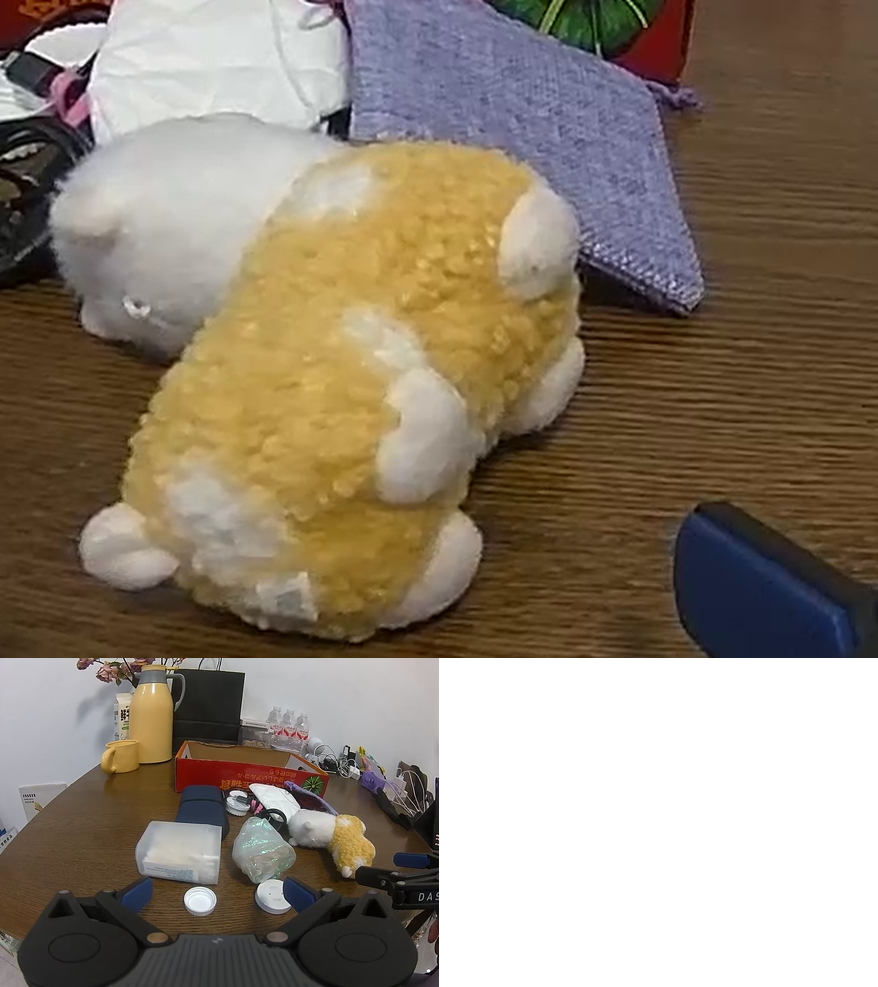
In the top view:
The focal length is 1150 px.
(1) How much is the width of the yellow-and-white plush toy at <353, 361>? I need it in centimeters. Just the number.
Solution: 5.3
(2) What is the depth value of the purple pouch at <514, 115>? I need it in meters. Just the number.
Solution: 0.289
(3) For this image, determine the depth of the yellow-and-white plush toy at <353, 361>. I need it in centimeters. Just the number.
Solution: 17.5
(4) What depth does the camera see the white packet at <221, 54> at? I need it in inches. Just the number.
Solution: 13.2
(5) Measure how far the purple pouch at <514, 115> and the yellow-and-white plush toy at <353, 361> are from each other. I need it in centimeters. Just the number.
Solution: 13.2
